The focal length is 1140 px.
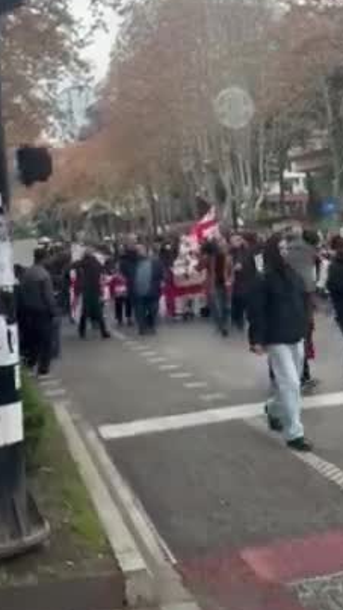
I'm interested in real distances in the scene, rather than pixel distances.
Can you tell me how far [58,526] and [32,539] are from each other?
1.77 ft

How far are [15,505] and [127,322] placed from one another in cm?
1934

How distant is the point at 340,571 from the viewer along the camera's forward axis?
582cm

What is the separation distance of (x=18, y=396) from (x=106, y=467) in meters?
2.96

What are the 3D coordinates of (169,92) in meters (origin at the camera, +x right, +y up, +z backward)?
(-0.06, 8.49, -45.35)

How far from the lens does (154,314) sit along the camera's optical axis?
2199cm

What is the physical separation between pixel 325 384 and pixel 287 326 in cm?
342

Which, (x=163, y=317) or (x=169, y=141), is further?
(x=169, y=141)

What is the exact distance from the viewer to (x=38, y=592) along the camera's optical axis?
17.7ft

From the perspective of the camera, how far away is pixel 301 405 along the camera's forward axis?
1083cm

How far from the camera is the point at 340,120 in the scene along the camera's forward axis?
5242 cm

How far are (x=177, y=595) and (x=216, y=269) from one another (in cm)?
1450

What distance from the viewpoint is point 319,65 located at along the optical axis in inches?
1710

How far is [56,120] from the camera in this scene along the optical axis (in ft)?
117

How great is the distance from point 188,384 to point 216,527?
6.35 m

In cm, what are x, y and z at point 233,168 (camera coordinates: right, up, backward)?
(270, 597, -4952)

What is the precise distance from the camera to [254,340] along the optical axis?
8958 millimetres

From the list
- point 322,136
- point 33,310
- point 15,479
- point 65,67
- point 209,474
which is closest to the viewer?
point 15,479

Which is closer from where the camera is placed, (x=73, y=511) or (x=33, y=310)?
(x=73, y=511)

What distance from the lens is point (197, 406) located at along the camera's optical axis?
11395 mm

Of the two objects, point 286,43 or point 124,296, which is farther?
point 286,43

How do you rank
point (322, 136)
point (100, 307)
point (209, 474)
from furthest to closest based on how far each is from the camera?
point (322, 136) > point (100, 307) > point (209, 474)

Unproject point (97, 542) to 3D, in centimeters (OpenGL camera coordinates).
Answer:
(-39, -125, -605)
